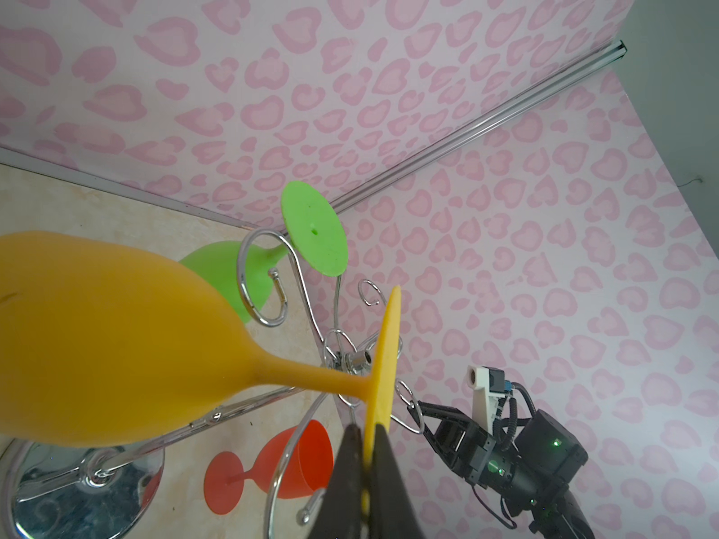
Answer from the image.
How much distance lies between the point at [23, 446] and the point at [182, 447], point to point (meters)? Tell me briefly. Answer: Best guess: 0.176 metres.
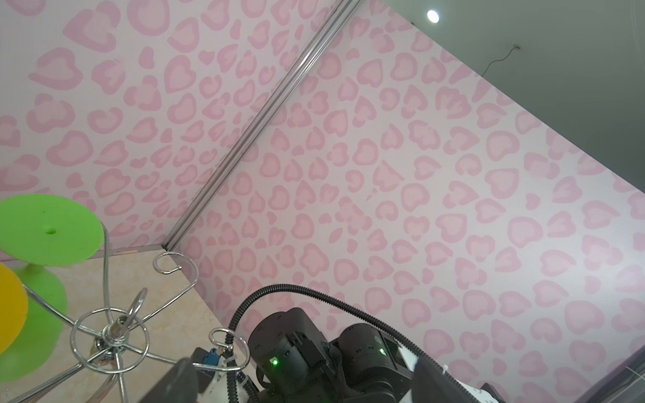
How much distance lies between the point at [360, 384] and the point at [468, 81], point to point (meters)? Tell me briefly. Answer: Best guess: 0.730 metres.
